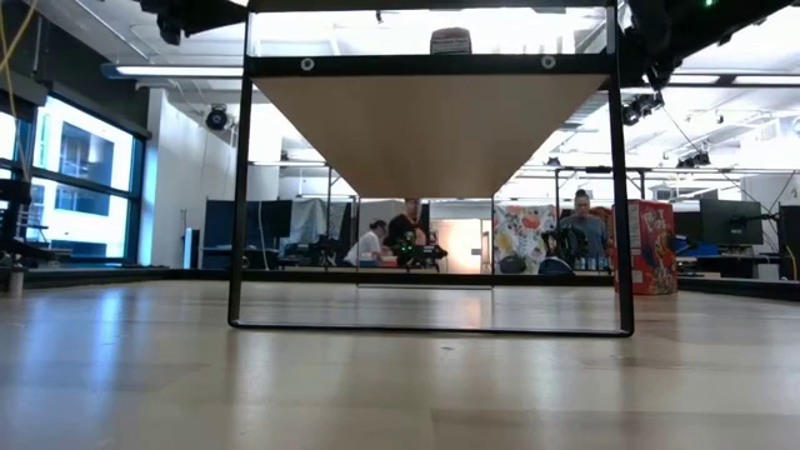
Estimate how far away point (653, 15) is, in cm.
33.8
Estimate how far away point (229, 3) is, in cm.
44.9
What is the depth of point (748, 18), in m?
0.368
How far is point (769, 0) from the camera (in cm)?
35.4
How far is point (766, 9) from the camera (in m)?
0.361
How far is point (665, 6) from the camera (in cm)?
33.6
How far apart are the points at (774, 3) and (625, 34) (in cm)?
11.5
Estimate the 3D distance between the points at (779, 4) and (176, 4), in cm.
57.8
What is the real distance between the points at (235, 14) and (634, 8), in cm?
39.7
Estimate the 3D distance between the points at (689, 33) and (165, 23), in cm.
53.8
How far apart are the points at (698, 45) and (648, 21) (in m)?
0.093
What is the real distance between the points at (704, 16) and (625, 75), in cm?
7.5
